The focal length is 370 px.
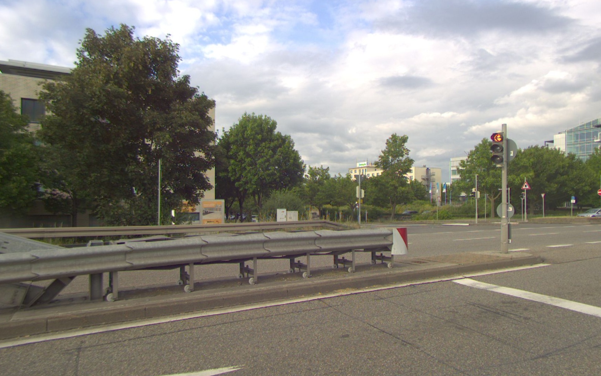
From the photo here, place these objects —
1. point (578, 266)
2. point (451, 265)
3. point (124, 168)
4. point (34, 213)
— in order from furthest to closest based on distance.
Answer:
point (34, 213), point (124, 168), point (578, 266), point (451, 265)

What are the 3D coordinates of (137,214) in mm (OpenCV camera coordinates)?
(-6972, 1078, 15370)

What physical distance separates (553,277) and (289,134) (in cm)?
3937

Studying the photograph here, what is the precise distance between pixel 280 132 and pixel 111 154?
1120 inches

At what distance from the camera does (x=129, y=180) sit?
16.4 metres

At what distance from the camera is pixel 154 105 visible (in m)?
18.2

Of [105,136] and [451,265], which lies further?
[105,136]

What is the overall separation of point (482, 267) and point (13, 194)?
2377cm

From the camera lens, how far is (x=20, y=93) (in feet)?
108

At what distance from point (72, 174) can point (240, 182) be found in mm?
29714

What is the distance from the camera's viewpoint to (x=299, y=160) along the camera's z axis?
44.7m

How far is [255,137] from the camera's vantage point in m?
41.4

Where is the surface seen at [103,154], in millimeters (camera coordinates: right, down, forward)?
(-8537, -1407, 15566)

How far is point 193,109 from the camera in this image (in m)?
16.1

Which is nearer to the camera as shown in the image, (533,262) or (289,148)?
(533,262)

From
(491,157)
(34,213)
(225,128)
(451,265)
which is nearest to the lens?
(451,265)

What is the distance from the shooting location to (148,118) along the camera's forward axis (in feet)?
48.9

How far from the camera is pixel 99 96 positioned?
13756mm

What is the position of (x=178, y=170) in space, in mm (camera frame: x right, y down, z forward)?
(-5919, -822, 17544)

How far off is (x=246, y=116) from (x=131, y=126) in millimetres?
29579

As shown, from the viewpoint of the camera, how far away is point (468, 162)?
5201 cm

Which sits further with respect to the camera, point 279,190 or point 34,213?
point 279,190

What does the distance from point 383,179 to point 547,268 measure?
170ft
